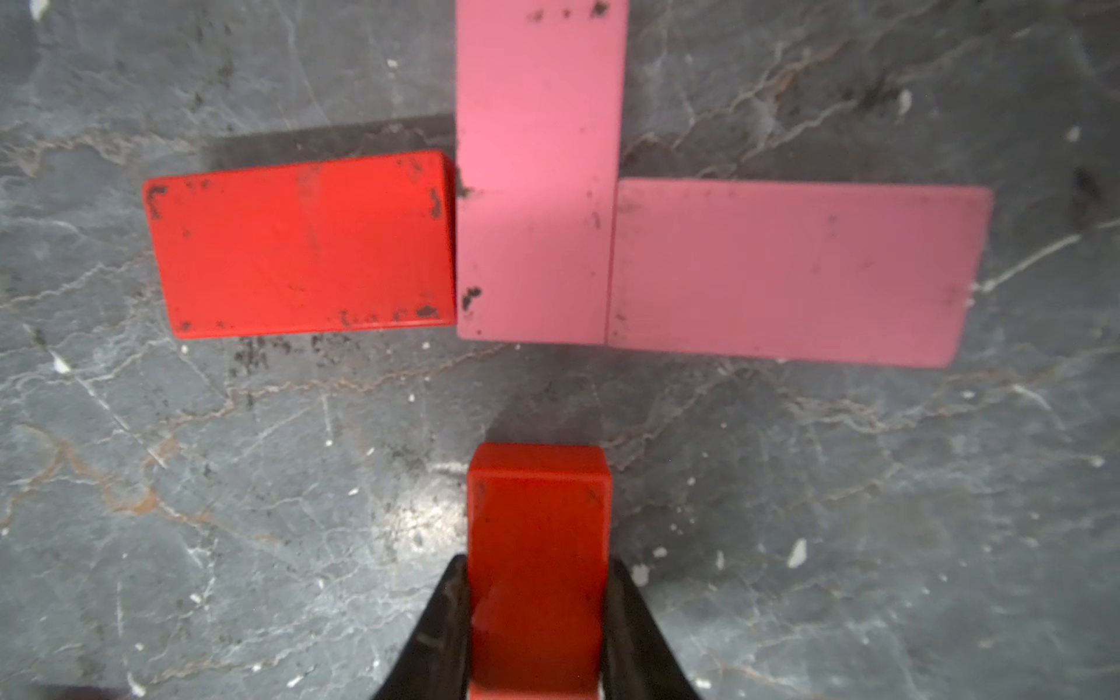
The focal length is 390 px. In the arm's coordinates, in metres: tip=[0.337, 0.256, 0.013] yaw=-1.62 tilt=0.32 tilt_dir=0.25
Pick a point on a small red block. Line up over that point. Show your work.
Small red block: at (536, 503)
Where the gripper would land: (541, 574)
Offset right in the image ≈ 0.000 m
Offset up in the image ≈ 0.023 m
Image right, in the arm's axes = (cos(yaw), sin(yaw)) = (cos(-1.62), sin(-1.62)) = (-0.049, -0.999)
Image up, in the arm's axes = (-sin(yaw), cos(yaw)) = (0.999, -0.049)
Move = offset right * image right + offset up * image up = 0.000 * (-0.049, -0.999) + 0.023 * (0.999, -0.049) = (0.023, -0.001) m
Goal = tip + move = (0.337, 0.256) + (0.023, -0.001) = (0.360, 0.255) m
Length of the move = sqrt(0.023^2 + (-0.001)^2) = 0.023 m
Lined up already (within 0.02 m)? 0.023 >= 0.02, so no
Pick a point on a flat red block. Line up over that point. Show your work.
Flat red block: at (301, 242)
Where the gripper would land: (541, 574)
Offset right in the image ≈ -0.046 m
Offset up in the image ≈ 0.073 m
Image right, in the arm's axes = (cos(yaw), sin(yaw)) = (cos(-1.62), sin(-1.62)) = (-0.049, -0.999)
Image up, in the arm's axes = (-sin(yaw), cos(yaw)) = (0.999, -0.049)
Move = offset right * image right + offset up * image up = -0.046 * (-0.049, -0.999) + 0.073 * (0.999, -0.049) = (0.075, 0.042) m
Goal = tip + move = (0.337, 0.256) + (0.075, 0.042) = (0.412, 0.298) m
Length of the move = sqrt(0.075^2 + 0.042^2) = 0.086 m
Lined up already (within 0.02 m)? 0.086 >= 0.02, so no
